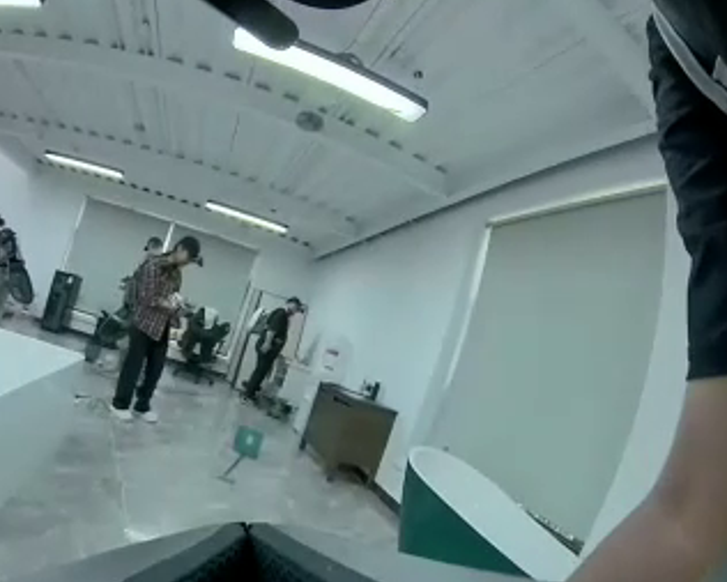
nearer the camera? the surface at 49,307 or the surface at 332,440 Answer: The surface at 332,440.
Check whether the distance from the camera to the surface at 185,106 exceeds 4.8 m. Answer: No.
From this vantage point, how far off is the surface at 440,440? Answer: 2.74 m.
